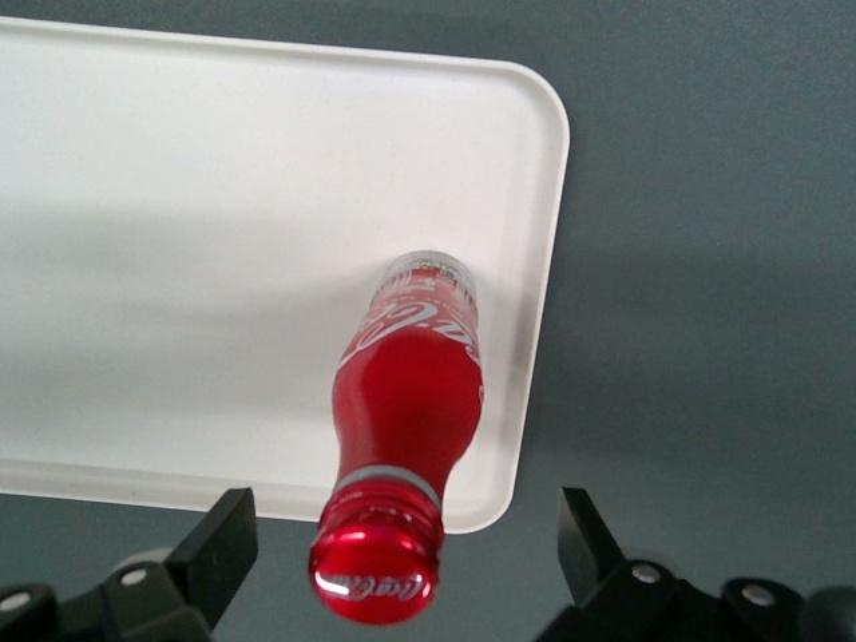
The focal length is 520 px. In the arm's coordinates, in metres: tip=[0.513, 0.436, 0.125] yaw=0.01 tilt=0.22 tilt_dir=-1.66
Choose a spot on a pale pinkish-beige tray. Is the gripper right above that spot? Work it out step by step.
Pale pinkish-beige tray: pixel (199, 201)
Going straight down, the gripper lands at: (402, 498)
Offset right in the image ≈ -0.112 m
Offset up in the image ≈ 0.074 m
Image right, in the arm's axes = (cos(yaw), sin(yaw)) = (cos(0.01), sin(0.01)) = (1.000, 0.010)
Image up, in the arm's axes = (-sin(yaw), cos(yaw)) = (-0.010, 1.000)
Move = offset right × image right + offset up × image up = -0.112 × (1.000, 0.010) + 0.074 × (-0.010, 1.000) = (-0.113, 0.073) m
Goal = tip + move = (0.513, 0.436) + (-0.113, 0.073) = (0.400, 0.509) m
Distance to move = √((-0.113)² + 0.073²) = 0.135 m
Lined up (within 0.02 m)? 0.135 ≥ 0.02, so no
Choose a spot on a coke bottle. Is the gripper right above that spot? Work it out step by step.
Coke bottle: pixel (408, 401)
Going straight down, the gripper lands at: (402, 498)
Offset right in the image ≈ 0.002 m
Offset up in the image ≈ 0.030 m
Image right, in the arm's axes = (cos(yaw), sin(yaw)) = (cos(0.01), sin(0.01)) = (1.000, 0.010)
Image up, in the arm's axes = (-sin(yaw), cos(yaw)) = (-0.010, 1.000)
Move = offset right × image right + offset up × image up = 0.002 × (1.000, 0.010) + 0.030 × (-0.010, 1.000) = (0.002, 0.030) m
Goal = tip + move = (0.513, 0.436) + (0.002, 0.030) = (0.515, 0.466) m
Distance to move = √(0.002² + 0.030²) = 0.030 m
Lined up (within 0.02 m)? 0.030 ≥ 0.02, so no
